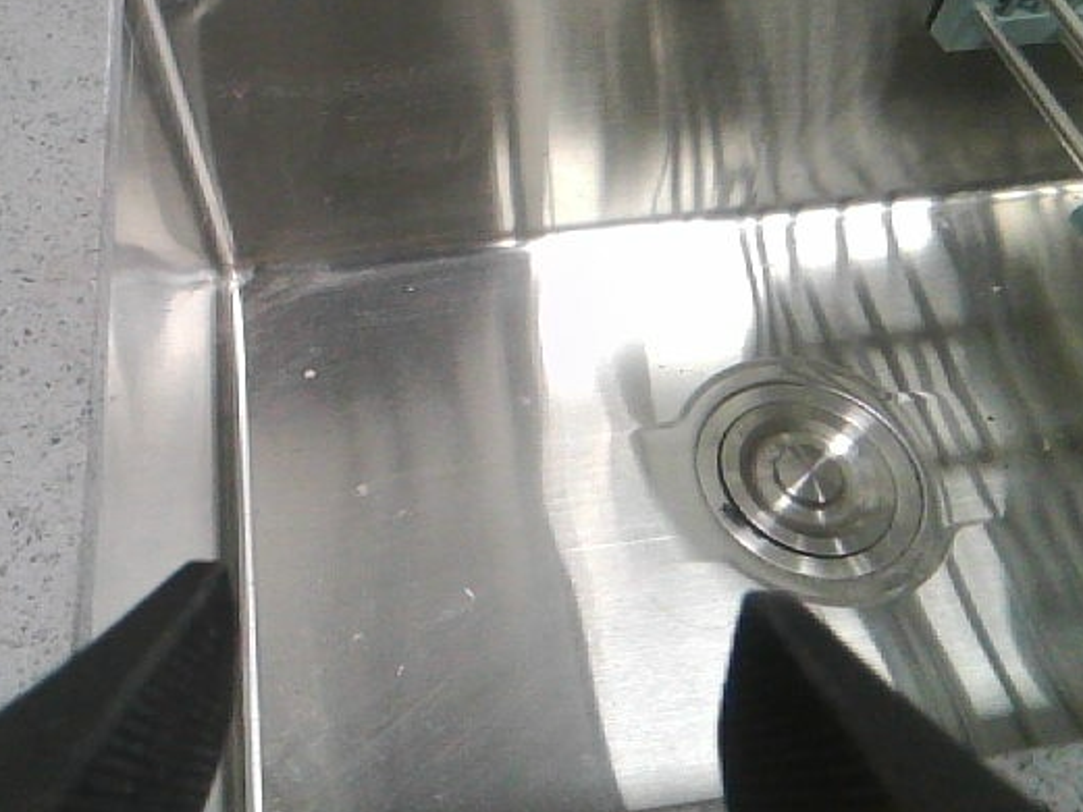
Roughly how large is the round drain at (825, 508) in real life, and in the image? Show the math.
Actual size ≈ 12.9 cm
Edges: (759, 363), (868, 601)
Size in pixels = √((868 − 759)² + (601 − 363)²) = 262 px
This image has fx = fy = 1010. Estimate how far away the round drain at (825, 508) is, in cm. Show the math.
Depth = focal length × actual size / size in pixels = 1010 × 12.9 / 262 = 49.7 cm
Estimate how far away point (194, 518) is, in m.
0.398
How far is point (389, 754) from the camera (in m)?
0.422
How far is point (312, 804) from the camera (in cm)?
41.1
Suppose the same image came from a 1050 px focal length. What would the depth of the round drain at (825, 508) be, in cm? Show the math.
Depth = focal length × actual size / size in pixels = 1050 × 12.9 / 262 = 51.7 cm
